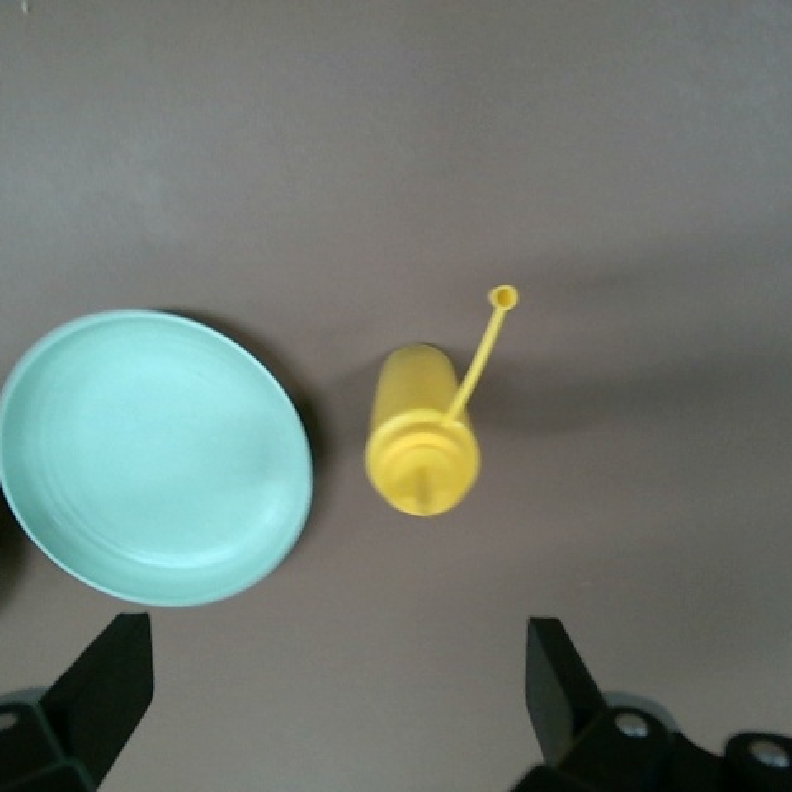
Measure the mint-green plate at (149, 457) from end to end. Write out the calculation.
Actual size ≈ 20.1 cm
Opposite edges: (36, 342), (268, 574)
Size in pixels = √((268 - 36)² + (574 - 342)²) = 328 px
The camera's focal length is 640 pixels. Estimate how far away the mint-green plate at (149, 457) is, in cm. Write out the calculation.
Distance from the camera = focal length × actual size / size in pixels = 640 × 20.1 / 328 = 39.2 cm
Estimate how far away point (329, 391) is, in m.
0.409
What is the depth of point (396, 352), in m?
0.396
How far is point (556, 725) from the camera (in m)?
0.121
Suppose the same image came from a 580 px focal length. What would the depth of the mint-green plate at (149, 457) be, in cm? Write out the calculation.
Distance from the camera = focal length × actual size / size in pixels = 580 × 20.1 / 328 = 35.5 cm
